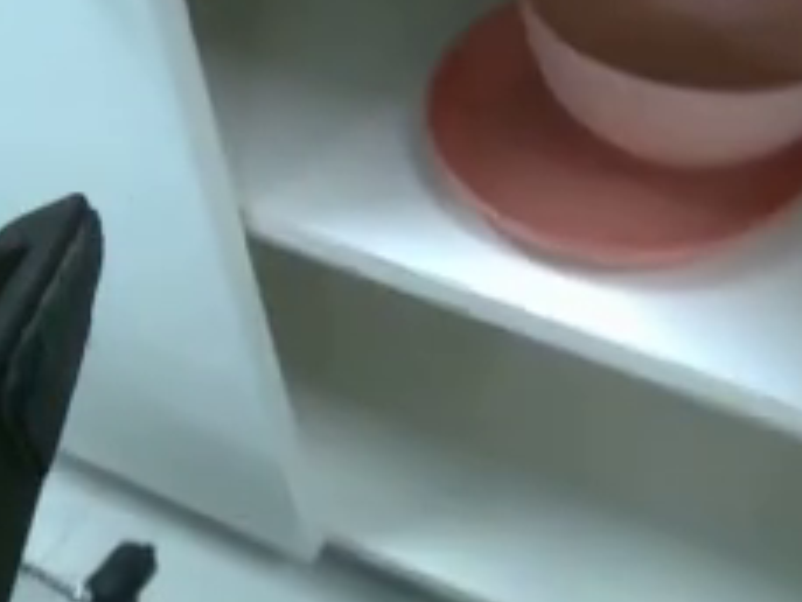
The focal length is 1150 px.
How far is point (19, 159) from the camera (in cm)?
46.7
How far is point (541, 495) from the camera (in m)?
0.68
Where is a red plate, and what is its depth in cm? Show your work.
Pixel: (614, 176)
Edges: (429, 94), (767, 220)
Size in the image = √((767 − 429)² + (220 − 94)²) = 361 px
Real size ≈ 14.4 cm
Distance = focal length × real size / size in the image = 1150 × 14.4 / 361 = 45.9 cm
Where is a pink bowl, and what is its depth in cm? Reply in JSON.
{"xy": [702, 12], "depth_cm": 48.7}
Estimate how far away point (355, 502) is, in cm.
69.1
